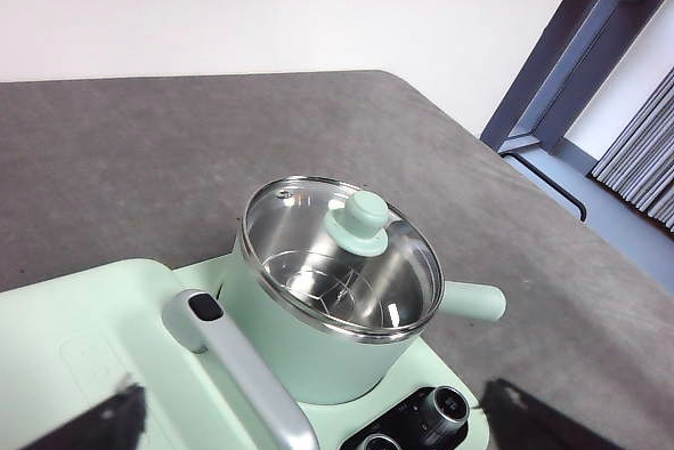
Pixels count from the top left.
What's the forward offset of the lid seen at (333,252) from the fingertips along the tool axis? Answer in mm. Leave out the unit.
251
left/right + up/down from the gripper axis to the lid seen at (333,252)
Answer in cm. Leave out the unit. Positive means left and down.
[-1.0, 4.6]
